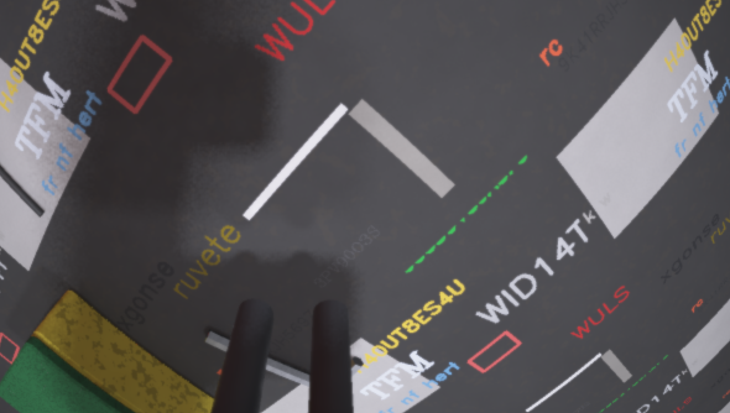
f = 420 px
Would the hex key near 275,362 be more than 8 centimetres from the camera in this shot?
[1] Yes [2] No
1
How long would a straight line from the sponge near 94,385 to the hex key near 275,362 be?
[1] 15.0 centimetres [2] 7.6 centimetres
2
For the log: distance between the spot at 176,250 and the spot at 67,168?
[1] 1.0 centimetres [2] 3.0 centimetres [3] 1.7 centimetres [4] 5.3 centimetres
4
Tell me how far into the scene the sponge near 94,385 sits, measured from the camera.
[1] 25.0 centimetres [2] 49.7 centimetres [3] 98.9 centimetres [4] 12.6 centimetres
4
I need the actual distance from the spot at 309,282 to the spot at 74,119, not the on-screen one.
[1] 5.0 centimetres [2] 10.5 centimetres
2
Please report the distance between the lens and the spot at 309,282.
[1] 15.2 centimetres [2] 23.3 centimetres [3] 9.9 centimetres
1
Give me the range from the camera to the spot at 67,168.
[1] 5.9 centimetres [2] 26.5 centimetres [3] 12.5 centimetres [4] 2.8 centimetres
3
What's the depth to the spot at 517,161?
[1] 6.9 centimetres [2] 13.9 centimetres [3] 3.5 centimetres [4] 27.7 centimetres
2
